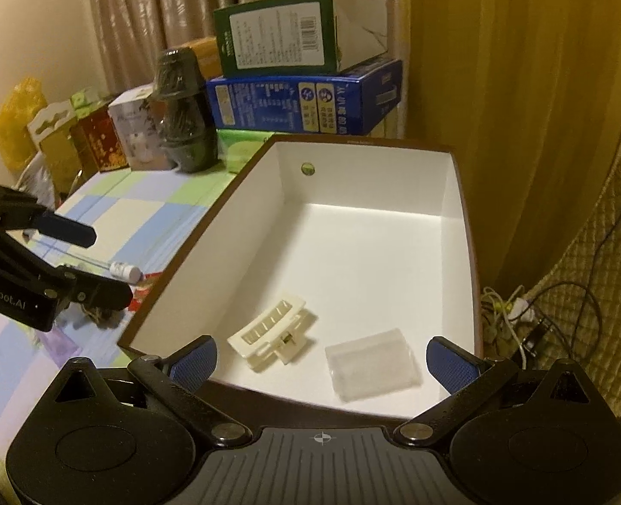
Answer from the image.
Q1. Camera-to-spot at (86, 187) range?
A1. 674 mm.

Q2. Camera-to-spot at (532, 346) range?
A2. 516 mm.

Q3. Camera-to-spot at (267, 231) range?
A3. 456 mm.

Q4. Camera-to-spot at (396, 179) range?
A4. 428 mm.

